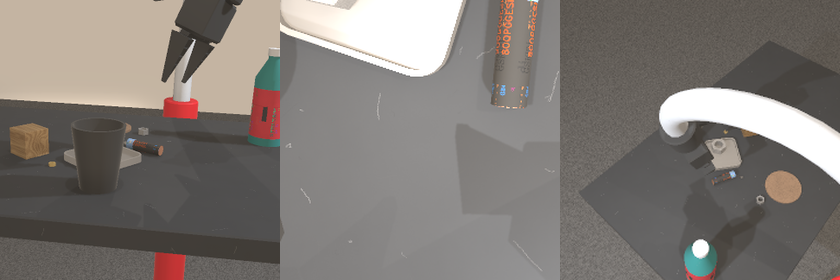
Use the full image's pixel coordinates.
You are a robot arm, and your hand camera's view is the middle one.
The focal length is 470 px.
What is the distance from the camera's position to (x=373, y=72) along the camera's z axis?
26.1 centimetres

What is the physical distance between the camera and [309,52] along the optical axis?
268 millimetres

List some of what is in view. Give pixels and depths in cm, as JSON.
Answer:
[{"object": "battery", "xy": [515, 38], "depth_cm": 22.3}]

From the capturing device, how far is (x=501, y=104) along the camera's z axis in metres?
0.230

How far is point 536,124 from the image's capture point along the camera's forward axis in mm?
245

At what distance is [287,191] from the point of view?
0.933 feet

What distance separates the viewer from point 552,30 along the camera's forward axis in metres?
0.235
